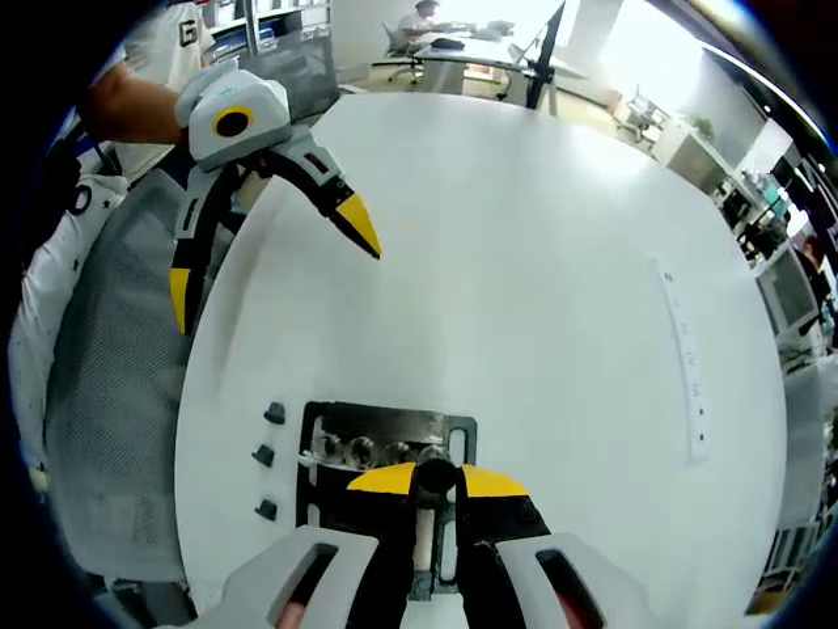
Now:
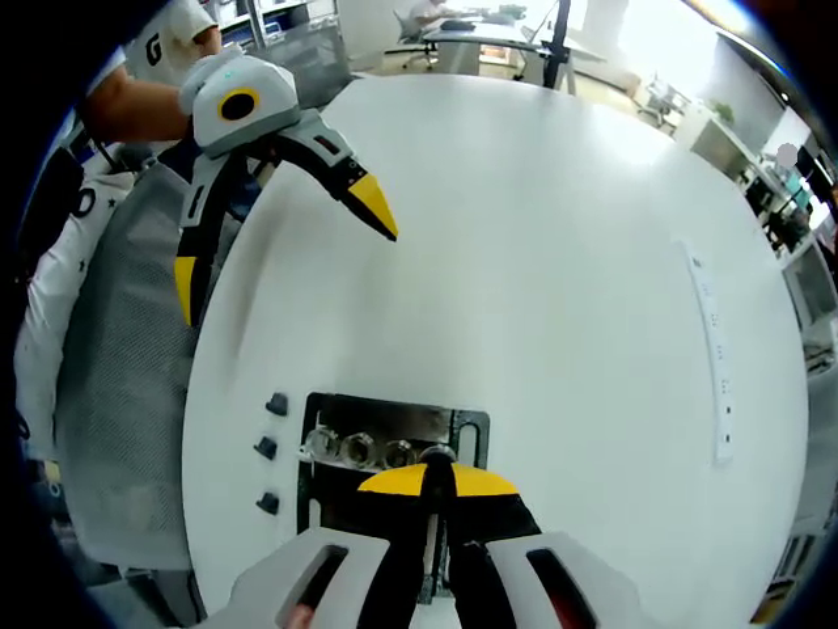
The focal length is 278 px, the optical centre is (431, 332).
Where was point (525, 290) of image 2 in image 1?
[506, 303]
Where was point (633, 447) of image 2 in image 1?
[610, 446]
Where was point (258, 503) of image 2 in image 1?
[256, 510]
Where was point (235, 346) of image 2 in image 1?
[228, 356]
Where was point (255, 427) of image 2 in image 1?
[253, 435]
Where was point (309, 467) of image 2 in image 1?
[308, 472]
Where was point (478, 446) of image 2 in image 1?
[467, 448]
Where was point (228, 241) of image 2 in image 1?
[220, 253]
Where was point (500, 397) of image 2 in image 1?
[485, 401]
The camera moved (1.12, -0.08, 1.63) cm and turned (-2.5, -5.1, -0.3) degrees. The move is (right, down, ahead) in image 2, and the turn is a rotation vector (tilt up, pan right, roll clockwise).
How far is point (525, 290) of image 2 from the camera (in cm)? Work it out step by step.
Match in image 1: (506, 303)
Lens distortion: small
Corrected for the turn = (506, 303) rotated by (2.5, 5.1, 0.3) degrees = (534, 290)
Disparity in x = 534 - 525 = 9 px, too small to triangulate
Depth by eye ≈ 23.2 cm
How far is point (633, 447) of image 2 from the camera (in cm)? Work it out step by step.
Match in image 1: (610, 446)
Lens distortion: too large to triangulate
Depth by eye ≈ 18.2 cm
